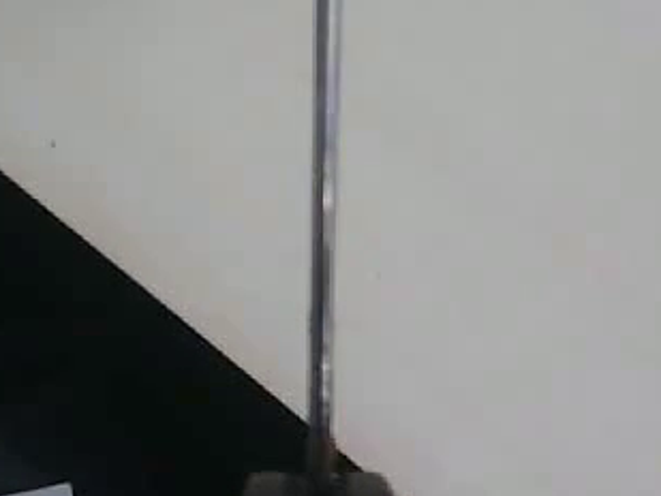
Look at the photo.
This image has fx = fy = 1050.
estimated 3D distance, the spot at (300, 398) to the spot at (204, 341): 2.8 cm
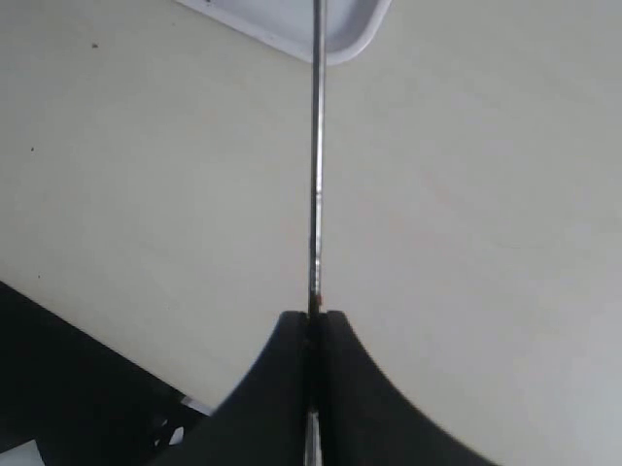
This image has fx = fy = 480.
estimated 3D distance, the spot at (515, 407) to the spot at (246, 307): 18.0 cm
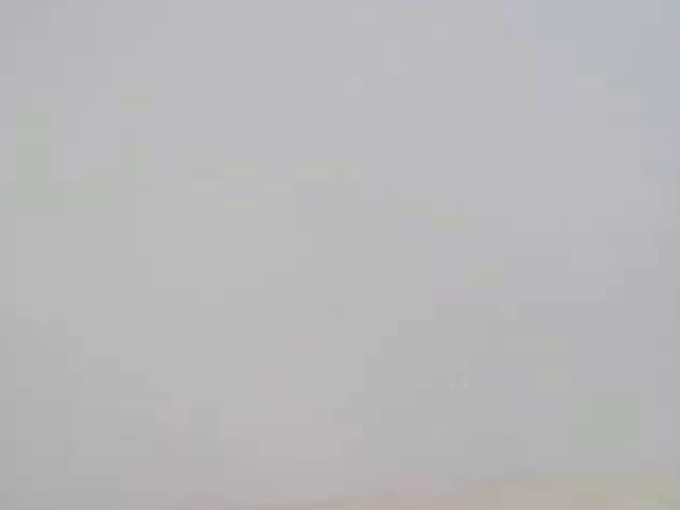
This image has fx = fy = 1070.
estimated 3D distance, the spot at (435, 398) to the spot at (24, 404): 25.9 cm
